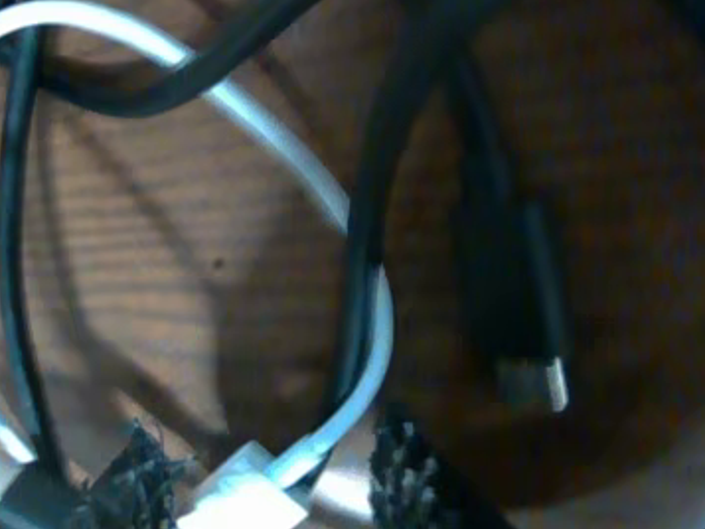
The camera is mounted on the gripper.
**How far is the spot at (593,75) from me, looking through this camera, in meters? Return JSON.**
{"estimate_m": 0.077}

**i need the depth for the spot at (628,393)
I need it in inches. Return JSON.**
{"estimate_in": 3.4}

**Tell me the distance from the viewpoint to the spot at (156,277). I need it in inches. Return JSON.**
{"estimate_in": 4.2}

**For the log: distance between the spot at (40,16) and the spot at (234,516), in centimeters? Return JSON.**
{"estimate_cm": 8.5}

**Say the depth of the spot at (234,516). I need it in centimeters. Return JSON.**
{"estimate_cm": 10.2}

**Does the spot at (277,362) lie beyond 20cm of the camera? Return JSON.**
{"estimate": false}

